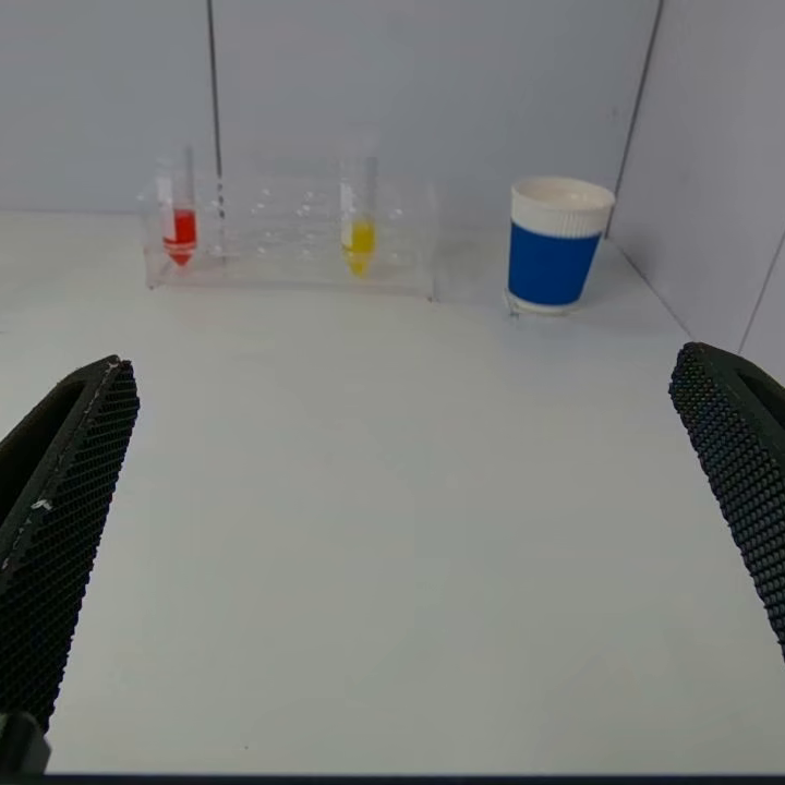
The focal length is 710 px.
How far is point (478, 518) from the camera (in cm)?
36.7
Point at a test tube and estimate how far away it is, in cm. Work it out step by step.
Pixel: (357, 167)
Edges: (358, 158), (358, 276)
Span in pixels = 276 - 158 = 118 px
Physical span: about 9.2 cm
Depth = focal length * physical span / span in pixels = 710 * 9.2 / 118 = 55.4 cm
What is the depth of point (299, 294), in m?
0.581
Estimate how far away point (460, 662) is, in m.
0.294
